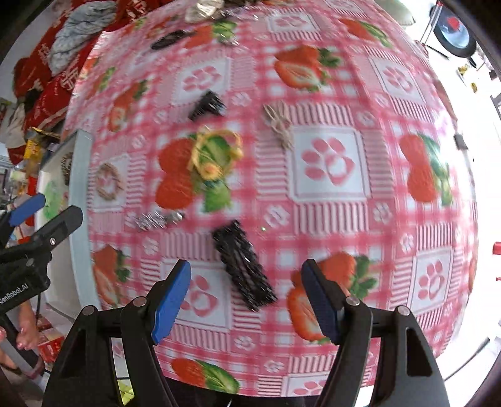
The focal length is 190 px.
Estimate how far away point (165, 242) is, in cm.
17.9
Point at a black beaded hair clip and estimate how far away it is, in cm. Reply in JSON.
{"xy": [239, 257], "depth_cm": 15.6}
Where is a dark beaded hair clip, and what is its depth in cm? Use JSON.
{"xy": [209, 103], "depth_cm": 16.7}
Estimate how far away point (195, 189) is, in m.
0.176
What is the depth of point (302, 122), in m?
0.161
